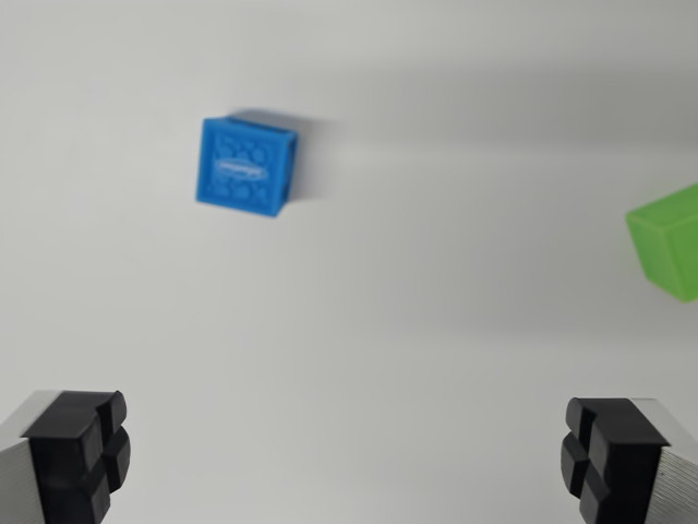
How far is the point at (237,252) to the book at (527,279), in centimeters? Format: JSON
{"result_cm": null}
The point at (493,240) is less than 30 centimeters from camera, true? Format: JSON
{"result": false}
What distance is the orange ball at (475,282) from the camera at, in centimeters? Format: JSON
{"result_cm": null}
